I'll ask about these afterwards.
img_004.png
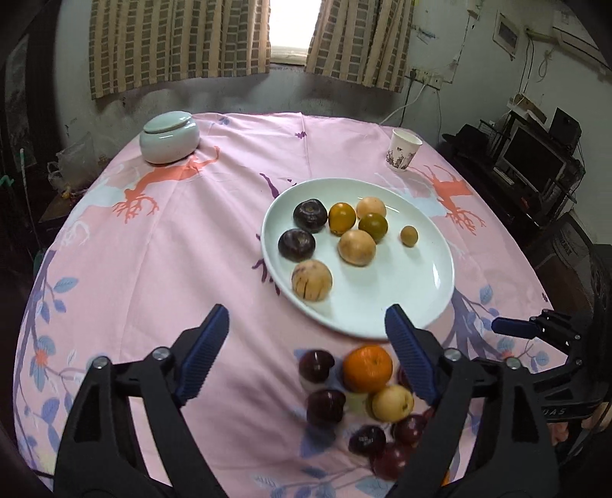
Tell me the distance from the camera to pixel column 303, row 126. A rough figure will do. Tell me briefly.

Somewhere near 550 mm.

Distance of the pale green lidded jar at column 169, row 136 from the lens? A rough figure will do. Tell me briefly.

Estimated at 371 mm.

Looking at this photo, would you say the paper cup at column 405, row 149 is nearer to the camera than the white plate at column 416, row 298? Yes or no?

No

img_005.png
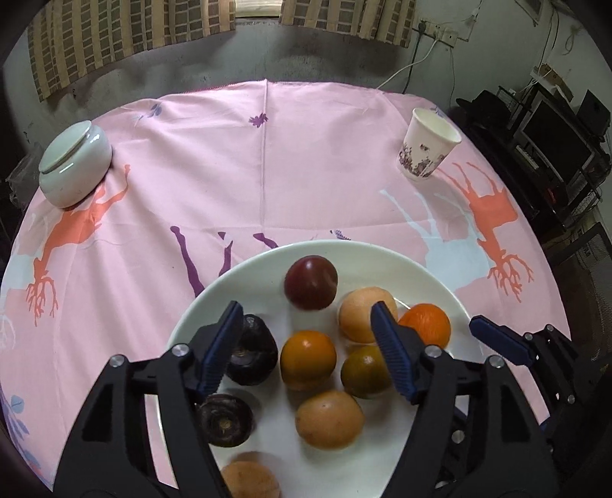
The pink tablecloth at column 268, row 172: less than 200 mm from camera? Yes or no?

No

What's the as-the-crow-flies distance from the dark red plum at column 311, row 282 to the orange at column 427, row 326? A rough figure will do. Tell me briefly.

Estimated: 89 mm.

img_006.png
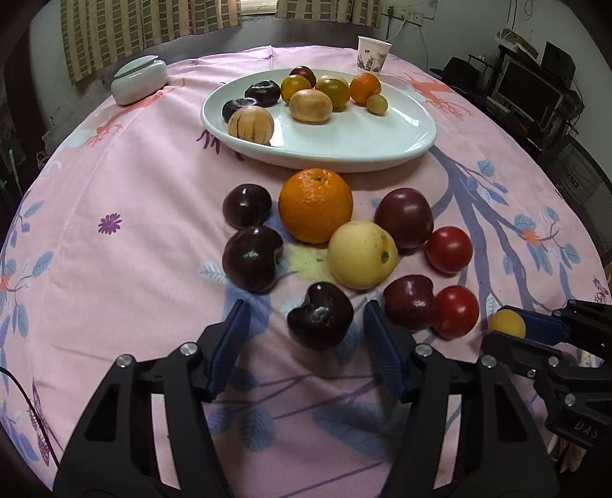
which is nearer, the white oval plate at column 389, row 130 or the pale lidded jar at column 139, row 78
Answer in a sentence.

The white oval plate is nearer.

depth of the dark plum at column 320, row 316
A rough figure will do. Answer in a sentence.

The dark plum at column 320, row 316 sits about 103 mm away.

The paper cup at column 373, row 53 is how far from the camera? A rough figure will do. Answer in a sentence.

The depth is 349 mm.

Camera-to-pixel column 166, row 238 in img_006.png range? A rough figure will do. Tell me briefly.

About 147 mm.

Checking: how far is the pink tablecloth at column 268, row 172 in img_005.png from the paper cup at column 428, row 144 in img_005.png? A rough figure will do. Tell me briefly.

About 198 mm.

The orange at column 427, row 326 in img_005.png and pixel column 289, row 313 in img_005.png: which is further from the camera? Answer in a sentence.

I think pixel column 289, row 313 in img_005.png.

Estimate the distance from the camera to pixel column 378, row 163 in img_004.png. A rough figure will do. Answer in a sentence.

I'd say 496 mm.

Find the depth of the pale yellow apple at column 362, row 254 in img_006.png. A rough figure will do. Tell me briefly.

112 mm or so.

